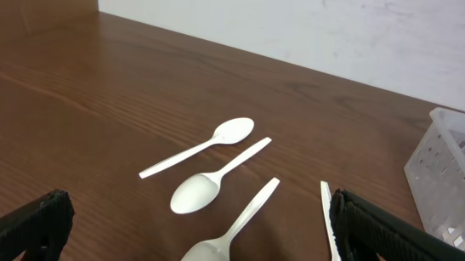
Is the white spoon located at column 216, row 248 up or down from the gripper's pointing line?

down

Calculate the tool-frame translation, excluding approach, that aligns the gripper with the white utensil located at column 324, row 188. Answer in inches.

right: 5.8 in, down: 5.9 in

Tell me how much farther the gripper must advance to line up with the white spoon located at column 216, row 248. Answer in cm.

9.5 cm

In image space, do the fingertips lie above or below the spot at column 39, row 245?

above

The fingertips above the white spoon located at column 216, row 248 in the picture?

yes

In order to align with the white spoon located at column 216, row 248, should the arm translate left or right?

right

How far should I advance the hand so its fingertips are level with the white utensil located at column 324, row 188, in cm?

17.5 cm

